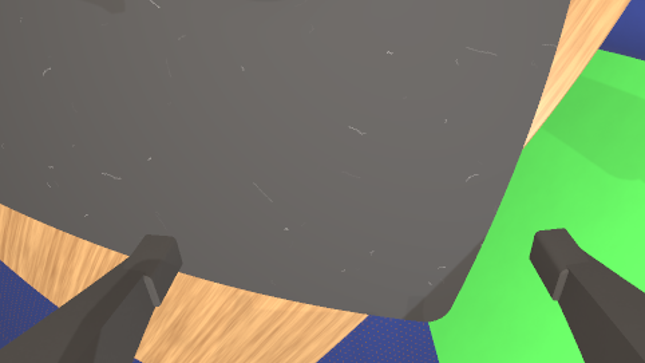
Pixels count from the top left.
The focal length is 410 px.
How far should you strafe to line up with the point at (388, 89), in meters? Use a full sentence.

The left/right displacement of the point at (388, 89) relative to the tool tip is 0.019 meters right.

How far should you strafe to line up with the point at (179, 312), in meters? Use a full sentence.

The left/right displacement of the point at (179, 312) relative to the tool tip is 0.124 meters left.

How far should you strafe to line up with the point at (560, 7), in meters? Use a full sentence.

The left/right displacement of the point at (560, 7) relative to the tool tip is 0.117 meters right.

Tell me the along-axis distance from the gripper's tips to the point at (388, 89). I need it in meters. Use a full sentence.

Only counting the approach direction, the point at (388, 89) is forward of the fingertip plane by 0.133 meters.

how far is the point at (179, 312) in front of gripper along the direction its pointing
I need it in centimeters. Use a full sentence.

Measured along the approach axis, the fingertips are short of the point at (179, 312) by 12.1 centimeters.

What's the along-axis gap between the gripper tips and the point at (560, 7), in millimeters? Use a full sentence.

For the fingertips to be even with the point at (560, 7), the arm must advance 139 millimeters.

